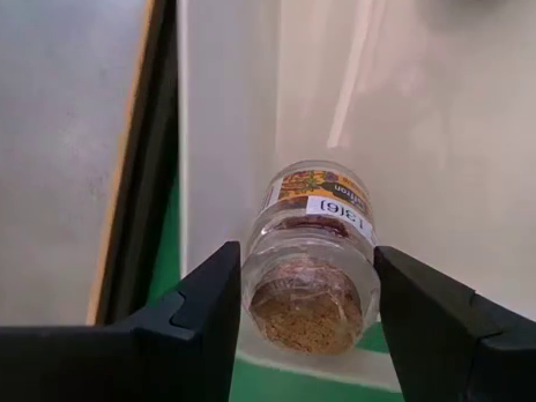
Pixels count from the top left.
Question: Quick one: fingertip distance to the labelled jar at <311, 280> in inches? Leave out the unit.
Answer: 0.7

